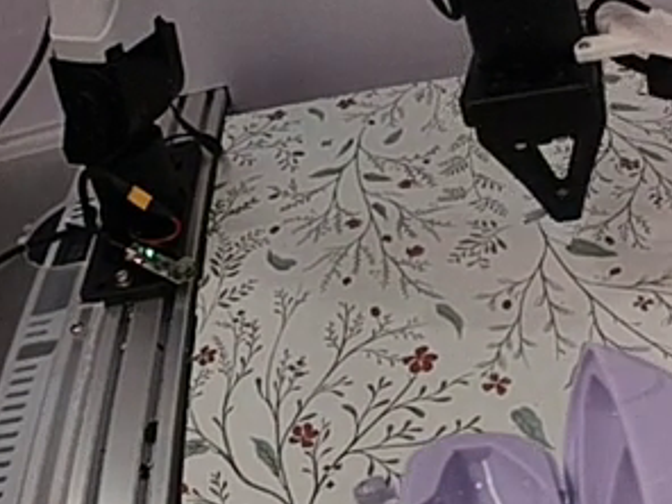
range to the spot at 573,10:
13.4 inches
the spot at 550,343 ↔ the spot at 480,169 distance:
7.5 inches
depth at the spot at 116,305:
20.0 inches
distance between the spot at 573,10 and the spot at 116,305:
13.5 inches
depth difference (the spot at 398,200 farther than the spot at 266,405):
5.2 inches
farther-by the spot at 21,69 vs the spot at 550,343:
12.6 inches
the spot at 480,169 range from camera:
22.2 inches
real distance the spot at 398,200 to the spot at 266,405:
7.7 inches
